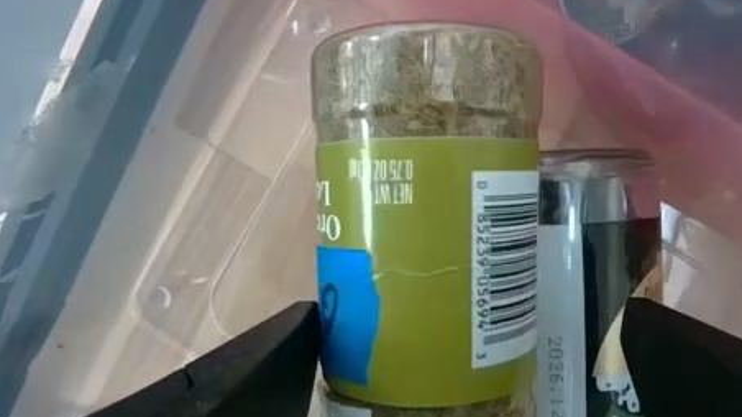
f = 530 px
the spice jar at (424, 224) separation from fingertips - 32 mm
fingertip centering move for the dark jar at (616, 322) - 30 mm to the right and 0 mm down
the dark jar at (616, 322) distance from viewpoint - 109 mm
